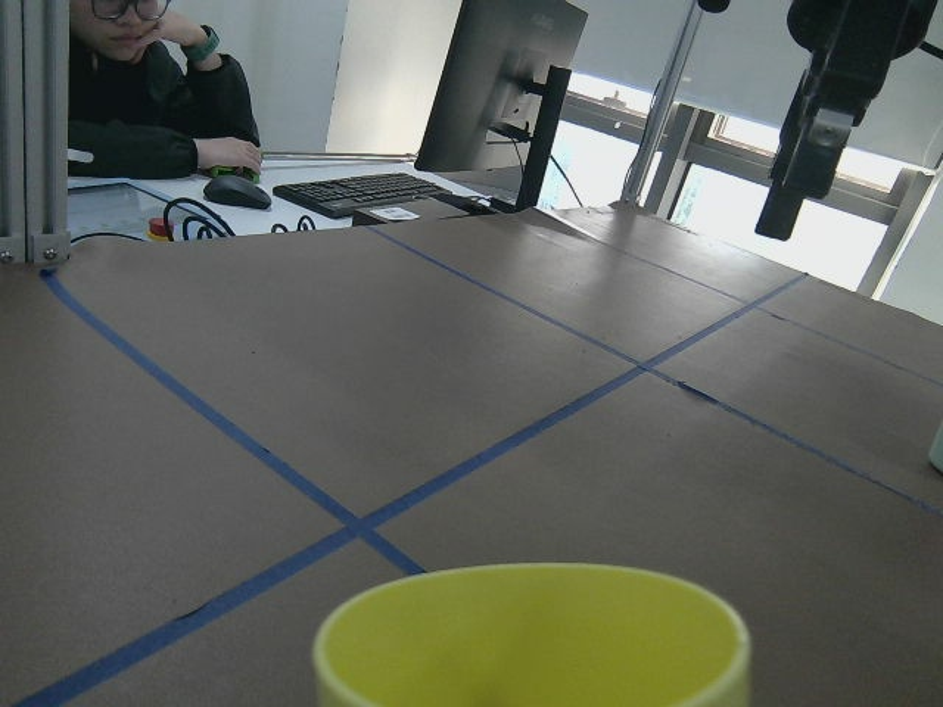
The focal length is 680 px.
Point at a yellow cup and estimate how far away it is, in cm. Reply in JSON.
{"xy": [495, 634], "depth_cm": 14.9}
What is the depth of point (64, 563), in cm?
30.6
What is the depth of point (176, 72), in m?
1.329
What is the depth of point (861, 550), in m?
0.480
